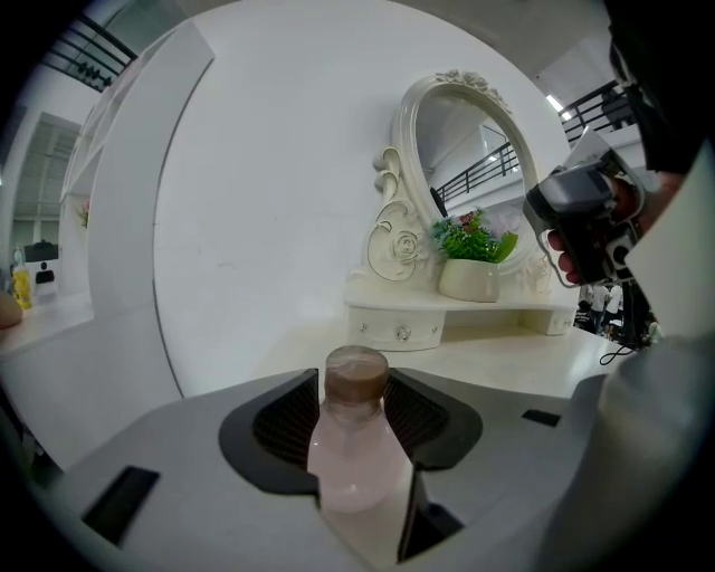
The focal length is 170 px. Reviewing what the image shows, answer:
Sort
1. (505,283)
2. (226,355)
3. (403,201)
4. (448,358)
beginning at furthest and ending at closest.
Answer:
(226,355) → (505,283) → (403,201) → (448,358)

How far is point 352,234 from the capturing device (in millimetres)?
388

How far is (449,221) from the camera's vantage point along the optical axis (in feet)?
1.039

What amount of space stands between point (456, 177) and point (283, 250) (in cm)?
49.9

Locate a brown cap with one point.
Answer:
[355,375]

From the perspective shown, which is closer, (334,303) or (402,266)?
(402,266)

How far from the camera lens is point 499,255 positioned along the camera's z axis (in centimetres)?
27.3

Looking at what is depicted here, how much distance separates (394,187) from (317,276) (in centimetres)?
27.6

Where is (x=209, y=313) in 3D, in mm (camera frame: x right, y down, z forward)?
(-448, 84, 421)

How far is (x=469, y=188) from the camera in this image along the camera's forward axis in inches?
14.85

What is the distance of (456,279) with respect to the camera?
0.297 meters

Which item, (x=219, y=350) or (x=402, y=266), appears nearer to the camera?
(x=402, y=266)

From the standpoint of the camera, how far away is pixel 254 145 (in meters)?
0.347

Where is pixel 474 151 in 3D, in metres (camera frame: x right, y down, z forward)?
(0.354, -0.402, 0.359)

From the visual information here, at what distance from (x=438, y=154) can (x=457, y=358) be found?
1.632 feet

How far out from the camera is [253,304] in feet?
1.367

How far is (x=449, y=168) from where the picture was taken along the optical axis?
36.6 centimetres

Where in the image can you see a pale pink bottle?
(353, 454)

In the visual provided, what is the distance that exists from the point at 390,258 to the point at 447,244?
0.123 meters
